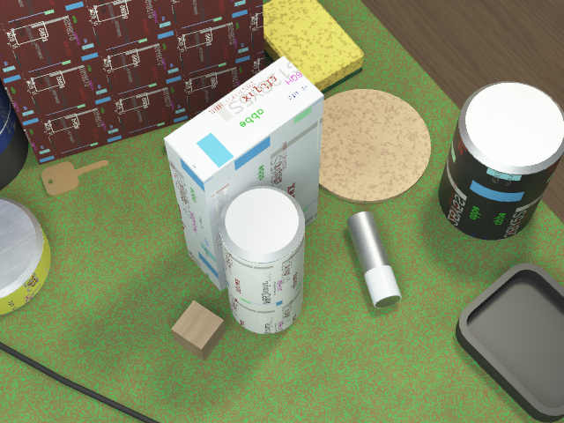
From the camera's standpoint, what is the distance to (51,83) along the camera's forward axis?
2.279 feet

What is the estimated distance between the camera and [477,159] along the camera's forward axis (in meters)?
0.656

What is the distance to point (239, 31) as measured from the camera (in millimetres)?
718

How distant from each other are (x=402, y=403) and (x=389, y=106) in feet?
0.799

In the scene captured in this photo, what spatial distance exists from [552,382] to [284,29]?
0.347 meters

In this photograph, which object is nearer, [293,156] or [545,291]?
[293,156]

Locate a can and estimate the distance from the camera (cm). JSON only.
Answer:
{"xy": [263, 257], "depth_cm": 59.6}

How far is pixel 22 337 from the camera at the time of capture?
0.713 meters

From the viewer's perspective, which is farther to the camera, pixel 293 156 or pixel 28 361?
pixel 28 361

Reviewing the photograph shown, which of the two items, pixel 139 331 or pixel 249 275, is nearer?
pixel 249 275

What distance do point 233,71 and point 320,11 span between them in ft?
0.345

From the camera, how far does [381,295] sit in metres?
0.705

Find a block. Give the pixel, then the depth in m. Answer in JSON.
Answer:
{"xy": [198, 330], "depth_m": 0.687}

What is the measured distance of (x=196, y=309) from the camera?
0.694m

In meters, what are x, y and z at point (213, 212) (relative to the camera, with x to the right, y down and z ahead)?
(-0.043, 0.001, 0.619)

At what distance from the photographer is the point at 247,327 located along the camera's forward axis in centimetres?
70.6

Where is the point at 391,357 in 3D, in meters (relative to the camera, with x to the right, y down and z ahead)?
(0.078, 0.104, 0.705)

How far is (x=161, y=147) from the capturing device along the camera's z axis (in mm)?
785

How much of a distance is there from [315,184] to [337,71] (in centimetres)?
13.1
